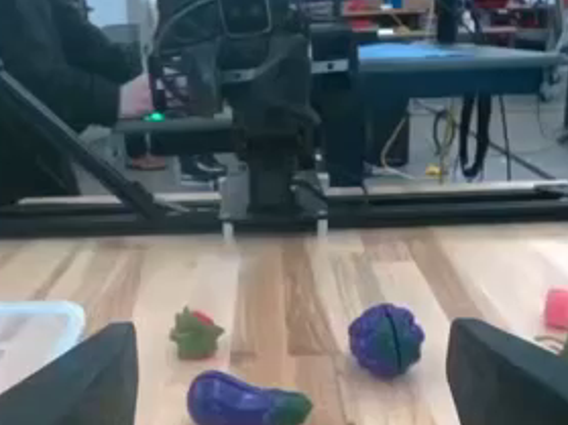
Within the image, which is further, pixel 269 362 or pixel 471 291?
pixel 471 291

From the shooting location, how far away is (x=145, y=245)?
2.398 ft

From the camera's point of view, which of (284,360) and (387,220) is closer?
(284,360)

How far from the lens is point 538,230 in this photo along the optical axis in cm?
74.8

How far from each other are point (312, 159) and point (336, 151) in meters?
0.350

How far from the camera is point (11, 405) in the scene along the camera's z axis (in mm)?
72

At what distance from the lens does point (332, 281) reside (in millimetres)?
621

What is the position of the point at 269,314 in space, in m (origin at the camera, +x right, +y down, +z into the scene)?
(-0.013, 0.086, 0.556)

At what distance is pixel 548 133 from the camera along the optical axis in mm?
4981

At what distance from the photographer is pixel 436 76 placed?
1219mm

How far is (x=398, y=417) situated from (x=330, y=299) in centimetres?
17.7

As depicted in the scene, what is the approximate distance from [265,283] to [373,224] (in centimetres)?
20.1

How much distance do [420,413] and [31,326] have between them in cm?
24.5

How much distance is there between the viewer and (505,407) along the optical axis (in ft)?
0.295

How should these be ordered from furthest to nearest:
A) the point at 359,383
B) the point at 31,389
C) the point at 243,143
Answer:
the point at 243,143 → the point at 359,383 → the point at 31,389

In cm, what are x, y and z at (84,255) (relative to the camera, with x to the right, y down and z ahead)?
(-21.6, 4.6, 69.9)

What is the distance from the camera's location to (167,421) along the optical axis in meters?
0.410

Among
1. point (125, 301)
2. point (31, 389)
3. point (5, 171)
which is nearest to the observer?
point (31, 389)

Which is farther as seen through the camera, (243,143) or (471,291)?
(243,143)

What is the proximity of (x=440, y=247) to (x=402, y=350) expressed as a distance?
285mm

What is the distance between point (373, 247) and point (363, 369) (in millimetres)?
253

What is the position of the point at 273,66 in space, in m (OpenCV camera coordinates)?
(-0.010, -0.122, 0.559)

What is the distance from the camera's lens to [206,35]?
636mm
